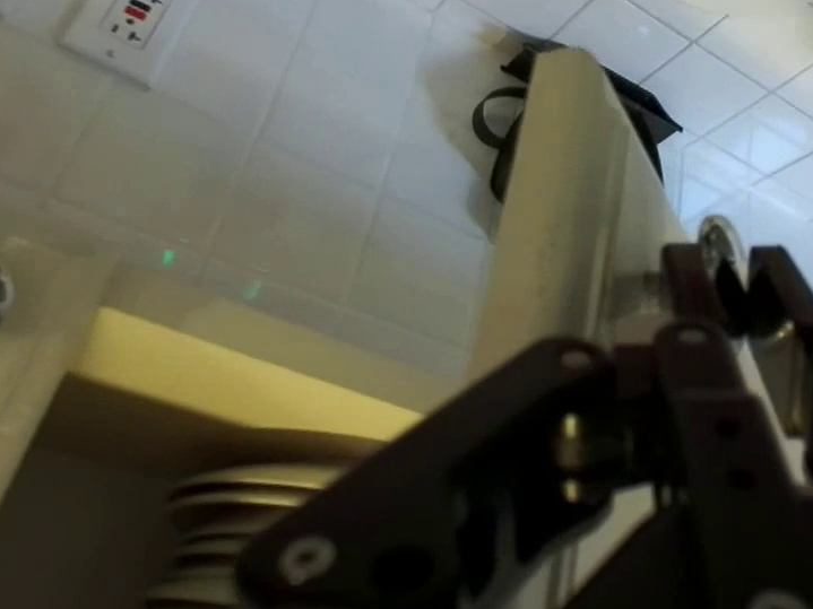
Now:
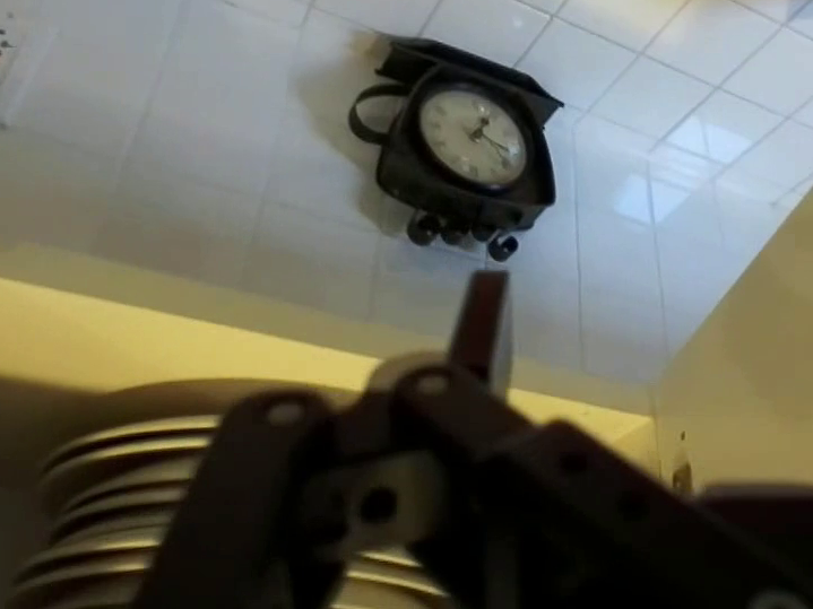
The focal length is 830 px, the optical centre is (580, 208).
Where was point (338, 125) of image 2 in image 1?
[460, 122]
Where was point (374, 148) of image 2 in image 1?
[492, 152]
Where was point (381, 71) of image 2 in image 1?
[507, 69]
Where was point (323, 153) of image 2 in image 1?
[442, 148]
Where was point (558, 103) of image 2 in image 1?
[676, 127]
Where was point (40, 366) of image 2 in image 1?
[197, 401]
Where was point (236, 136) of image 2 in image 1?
[362, 121]
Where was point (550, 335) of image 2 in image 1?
hidden
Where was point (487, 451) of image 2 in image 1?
on the gripper
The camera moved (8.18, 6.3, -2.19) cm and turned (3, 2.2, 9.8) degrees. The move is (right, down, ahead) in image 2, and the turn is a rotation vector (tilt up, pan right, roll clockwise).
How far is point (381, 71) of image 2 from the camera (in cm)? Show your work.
Match in image 1: (507, 69)
Lens distortion: small
Corrected for the turn = (507, 69) rotated by (-3, -2.2, -9.8) degrees = (457, 130)
Shift in x = 457 - 381 = 76 px
Pixels from centre = 457 - 580 = -123 px
Depth = (focal length · move right - pixels from centre · move ahead) / shift = (830 · 8.18 - (-123) · (-2.19)) / 76 = (6789.4 - 269.37) / 76 = 6520.03 / 76 = 85.8 cm
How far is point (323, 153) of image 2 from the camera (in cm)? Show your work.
Match in image 1: (442, 148)
Lens distortion: small
Corrected for the turn = (442, 148) rotated by (-3, -2.2, -9.8) degrees = (405, 218)
Shift in x = 405 - 323 = 82 px
Pixels from centre = 405 - 580 = -175 px
Depth = (focal length · move right - pixels from centre · move ahead) / shift = (830 · 8.18 - (-175) · (-2.19)) / 82 = (6789.4 - 383.25) / 82 = 6406.15 / 82 = 78.1 cm
